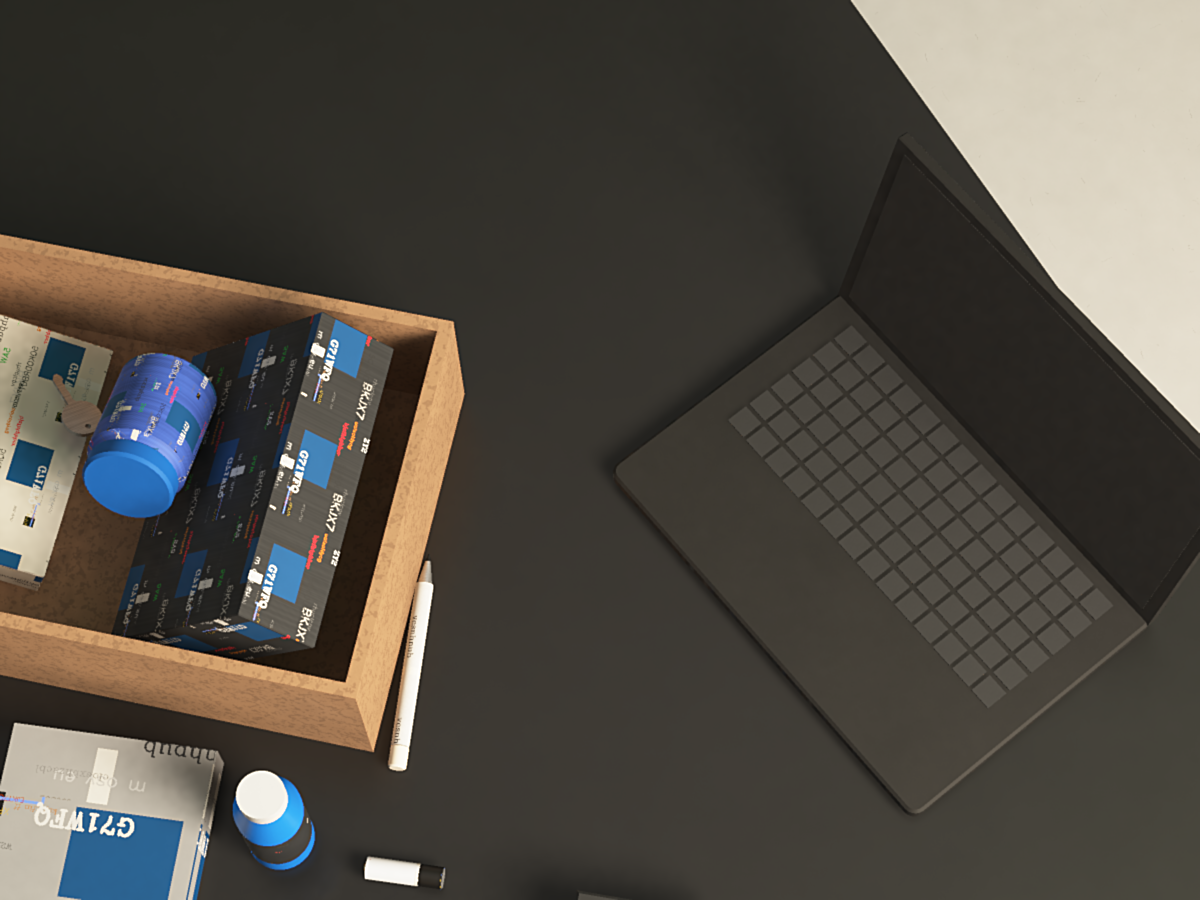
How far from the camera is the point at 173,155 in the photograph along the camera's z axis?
2023 millimetres

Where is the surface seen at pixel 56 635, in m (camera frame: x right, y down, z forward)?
(-0.338, 0.115, 1.764)

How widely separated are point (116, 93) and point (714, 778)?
2.172 ft

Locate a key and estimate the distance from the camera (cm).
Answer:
[77,412], 189.2 cm

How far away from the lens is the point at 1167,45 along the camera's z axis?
297.8 cm

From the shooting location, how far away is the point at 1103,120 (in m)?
2.946

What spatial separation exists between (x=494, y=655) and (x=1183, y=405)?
1162 millimetres

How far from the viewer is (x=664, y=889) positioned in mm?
1820

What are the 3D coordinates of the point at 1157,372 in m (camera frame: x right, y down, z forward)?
(0.558, -0.078, 2.839)

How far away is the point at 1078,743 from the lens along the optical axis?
1.852 metres

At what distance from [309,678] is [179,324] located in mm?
303

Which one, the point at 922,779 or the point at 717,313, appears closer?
the point at 922,779

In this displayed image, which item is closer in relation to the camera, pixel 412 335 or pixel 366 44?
pixel 412 335

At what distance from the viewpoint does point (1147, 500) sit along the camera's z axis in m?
1.789

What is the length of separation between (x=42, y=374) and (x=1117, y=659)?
741 mm

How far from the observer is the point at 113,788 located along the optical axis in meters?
1.819

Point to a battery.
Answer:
(404, 872)

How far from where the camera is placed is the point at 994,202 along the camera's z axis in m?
1.999
